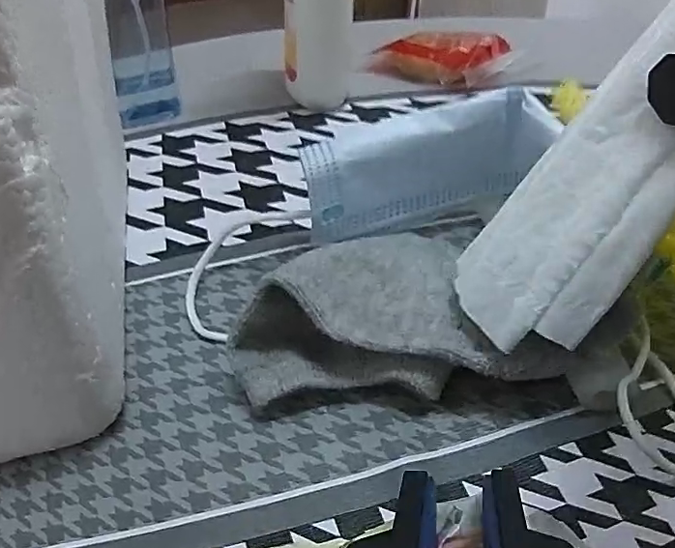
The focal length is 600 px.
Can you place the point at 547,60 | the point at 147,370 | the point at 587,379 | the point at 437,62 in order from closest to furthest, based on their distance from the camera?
the point at 587,379 < the point at 147,370 < the point at 437,62 < the point at 547,60

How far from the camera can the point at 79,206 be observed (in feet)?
0.514

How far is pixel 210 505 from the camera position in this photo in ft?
0.495

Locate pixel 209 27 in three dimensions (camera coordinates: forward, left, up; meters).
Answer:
(2.943, 0.724, 1.307)

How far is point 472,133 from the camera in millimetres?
211

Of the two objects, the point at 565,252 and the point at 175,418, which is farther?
the point at 175,418

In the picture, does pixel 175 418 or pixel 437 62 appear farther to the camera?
pixel 437 62

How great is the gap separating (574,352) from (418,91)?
23.1 centimetres

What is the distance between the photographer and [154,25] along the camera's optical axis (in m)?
0.307

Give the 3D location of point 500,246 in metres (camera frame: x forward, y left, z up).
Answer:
(0.161, -0.045, 0.008)

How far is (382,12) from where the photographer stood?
2.684m

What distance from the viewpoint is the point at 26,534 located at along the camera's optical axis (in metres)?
0.143

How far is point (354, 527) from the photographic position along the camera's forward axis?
14.4 centimetres

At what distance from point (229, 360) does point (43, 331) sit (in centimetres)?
5.7

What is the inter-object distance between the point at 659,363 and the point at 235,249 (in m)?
0.163

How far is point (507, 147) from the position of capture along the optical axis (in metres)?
0.216

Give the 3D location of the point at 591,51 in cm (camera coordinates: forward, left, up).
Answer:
(43.5, -20.0, 18.9)

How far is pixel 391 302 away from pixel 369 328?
0.014 metres

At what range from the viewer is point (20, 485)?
15.5cm

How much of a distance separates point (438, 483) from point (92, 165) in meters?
0.148

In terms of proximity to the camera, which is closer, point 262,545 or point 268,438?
point 262,545

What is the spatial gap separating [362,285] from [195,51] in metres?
0.317

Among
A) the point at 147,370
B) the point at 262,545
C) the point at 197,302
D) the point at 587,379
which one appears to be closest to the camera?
the point at 262,545
